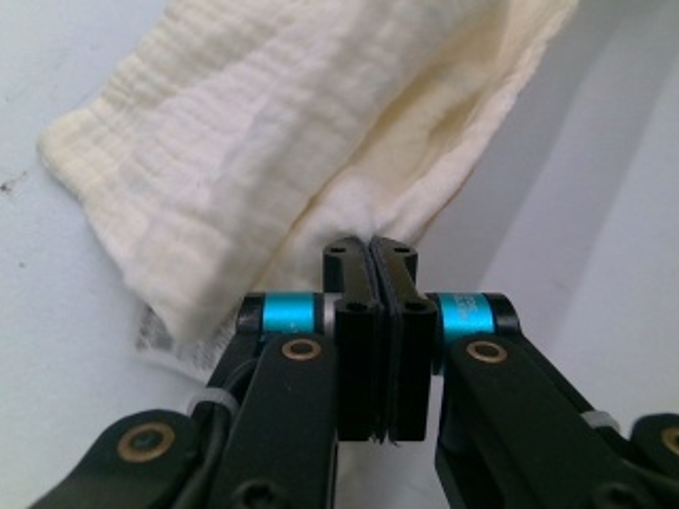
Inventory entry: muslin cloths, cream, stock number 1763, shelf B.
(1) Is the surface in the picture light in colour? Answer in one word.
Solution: Yes
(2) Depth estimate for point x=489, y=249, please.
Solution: 15.9 centimetres
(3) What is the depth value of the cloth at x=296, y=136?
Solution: 14.2 centimetres
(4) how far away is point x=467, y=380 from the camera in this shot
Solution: 6.6 centimetres
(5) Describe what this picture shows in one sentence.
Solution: A black robot gripper with bright blue parts is at a crinkled cream cloth that lies on a pale surface.
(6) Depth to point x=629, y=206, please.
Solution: 16.3 centimetres
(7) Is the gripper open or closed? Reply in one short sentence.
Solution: The gripper is closed.
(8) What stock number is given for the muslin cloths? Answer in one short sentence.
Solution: The stock number is 1763.
